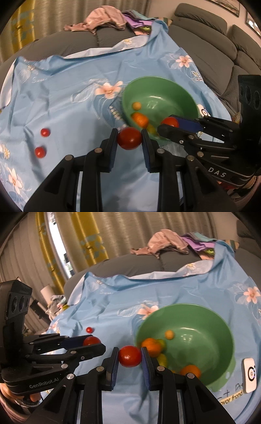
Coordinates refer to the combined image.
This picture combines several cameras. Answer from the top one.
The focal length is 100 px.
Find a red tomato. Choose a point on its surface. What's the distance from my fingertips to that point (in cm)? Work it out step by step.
Where the fingertips would meet: pixel (130, 132), depth ≈ 13.1 cm
Red tomato: pixel (129, 138), depth ≈ 10.0 cm
Forward = object depth − fingertip depth = 10.0 − 13.1 = -3.1 cm
Right of the fingertips ≈ -0.1 cm
Down from the fingertips ≈ -0.2 cm
Total distance = √(forward² + right² + down²) = √((-3.1)² + (-0.1)² + (-0.2)²) = 3.1 cm
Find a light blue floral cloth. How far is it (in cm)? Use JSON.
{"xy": [65, 91], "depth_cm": 30.3}
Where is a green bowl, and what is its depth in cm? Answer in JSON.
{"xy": [159, 91], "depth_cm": 31.9}
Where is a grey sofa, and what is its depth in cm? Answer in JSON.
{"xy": [204, 47], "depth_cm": 52.2}
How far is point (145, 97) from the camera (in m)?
0.32
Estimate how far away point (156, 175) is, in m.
0.17
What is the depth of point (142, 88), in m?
0.30
